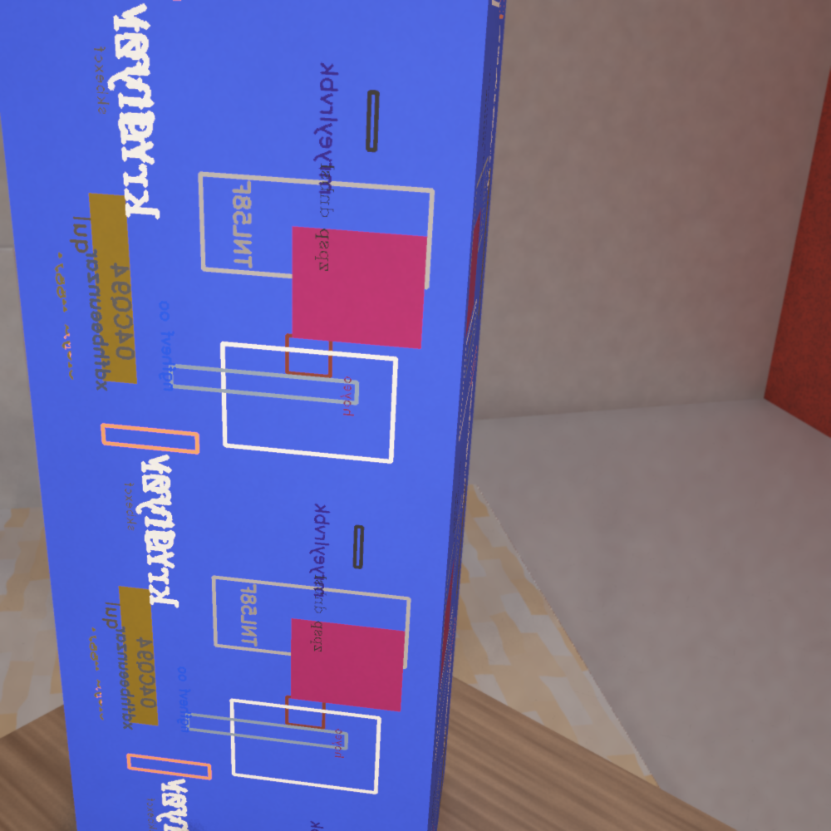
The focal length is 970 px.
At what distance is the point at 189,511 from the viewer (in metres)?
0.164

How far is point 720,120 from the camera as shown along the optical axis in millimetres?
3179

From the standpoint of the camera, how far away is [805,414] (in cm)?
346.0

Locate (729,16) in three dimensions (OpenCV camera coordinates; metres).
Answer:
(0.986, -1.255, 3.050)

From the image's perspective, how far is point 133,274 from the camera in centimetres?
14.9

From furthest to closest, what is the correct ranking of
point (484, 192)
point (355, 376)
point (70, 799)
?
1. point (70, 799)
2. point (484, 192)
3. point (355, 376)

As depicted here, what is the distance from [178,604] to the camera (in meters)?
0.171

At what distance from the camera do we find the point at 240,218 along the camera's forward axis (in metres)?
0.144

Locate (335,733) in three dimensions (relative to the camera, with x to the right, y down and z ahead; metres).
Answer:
(-0.015, 0.058, 0.178)

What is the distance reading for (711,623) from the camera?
2.261 meters

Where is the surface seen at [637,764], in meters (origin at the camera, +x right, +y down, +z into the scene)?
(0.209, 0.329, 0.914)

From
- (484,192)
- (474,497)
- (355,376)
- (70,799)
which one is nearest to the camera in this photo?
(355,376)

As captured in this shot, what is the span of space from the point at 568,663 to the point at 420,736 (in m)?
0.918

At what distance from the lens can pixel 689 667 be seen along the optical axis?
6.892ft

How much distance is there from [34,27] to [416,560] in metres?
0.099

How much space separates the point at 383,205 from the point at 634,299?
3.310 metres

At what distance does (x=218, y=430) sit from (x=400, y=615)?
4.4cm

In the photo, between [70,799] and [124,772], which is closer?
[124,772]

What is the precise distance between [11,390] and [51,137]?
2.469 m

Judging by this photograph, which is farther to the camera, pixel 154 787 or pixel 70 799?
pixel 70 799

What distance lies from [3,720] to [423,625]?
892 mm

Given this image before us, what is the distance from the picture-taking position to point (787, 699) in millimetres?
2018
